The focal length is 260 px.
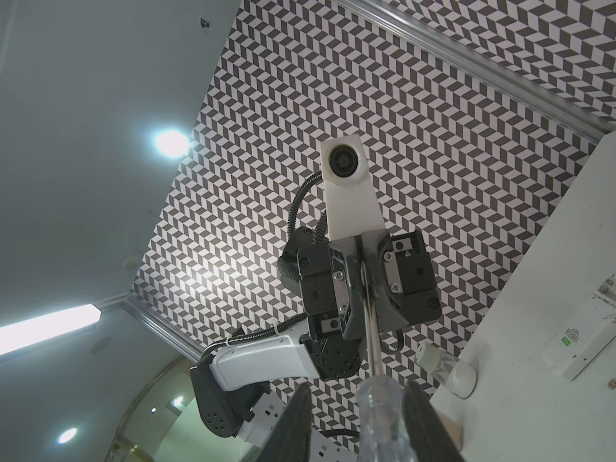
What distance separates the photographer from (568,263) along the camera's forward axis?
0.343 metres

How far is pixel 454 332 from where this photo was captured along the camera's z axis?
0.614 meters

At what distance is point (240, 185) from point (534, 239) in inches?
30.70

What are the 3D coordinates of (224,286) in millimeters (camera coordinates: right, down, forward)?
(-249, 166, 844)

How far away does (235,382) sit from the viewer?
39.1cm

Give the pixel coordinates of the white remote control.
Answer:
(596, 332)

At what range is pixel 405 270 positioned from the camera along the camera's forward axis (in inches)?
7.65

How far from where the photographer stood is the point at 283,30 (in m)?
0.721

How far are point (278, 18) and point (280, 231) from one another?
0.527 metres

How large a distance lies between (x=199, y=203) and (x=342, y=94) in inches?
20.47

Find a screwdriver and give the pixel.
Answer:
[370,332]

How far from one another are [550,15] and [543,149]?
0.251 m

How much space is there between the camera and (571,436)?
0.741 feet

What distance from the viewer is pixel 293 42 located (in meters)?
0.713

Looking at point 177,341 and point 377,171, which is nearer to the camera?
point 377,171

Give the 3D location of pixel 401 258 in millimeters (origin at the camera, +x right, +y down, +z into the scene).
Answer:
(78, 21, 200)

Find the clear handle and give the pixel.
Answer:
(380,416)

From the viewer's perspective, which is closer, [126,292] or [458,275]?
[458,275]

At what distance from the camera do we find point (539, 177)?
519 mm
